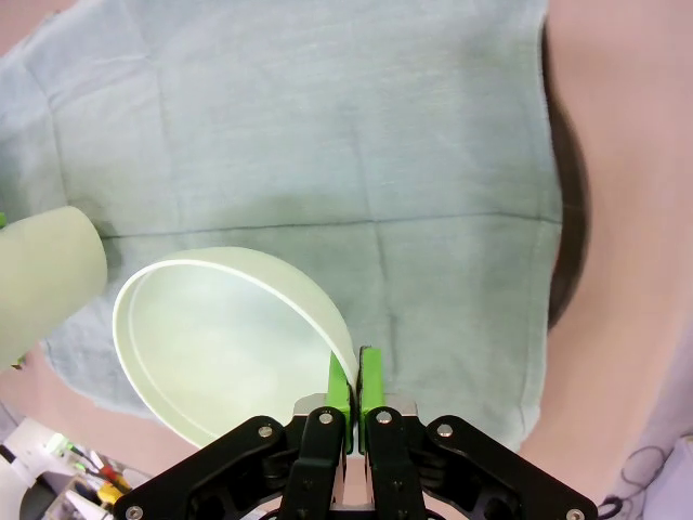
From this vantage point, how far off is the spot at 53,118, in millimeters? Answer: Roughly 211 millimeters from the viewpoint.
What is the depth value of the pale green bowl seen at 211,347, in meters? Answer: 0.168 meters, roughly.
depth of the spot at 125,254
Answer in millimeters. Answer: The depth is 239 millimeters.
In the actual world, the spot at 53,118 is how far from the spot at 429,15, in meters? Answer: About 0.255 meters apart.
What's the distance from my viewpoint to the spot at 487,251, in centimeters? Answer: About 18.3 centimeters.
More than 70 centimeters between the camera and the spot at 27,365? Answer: No.
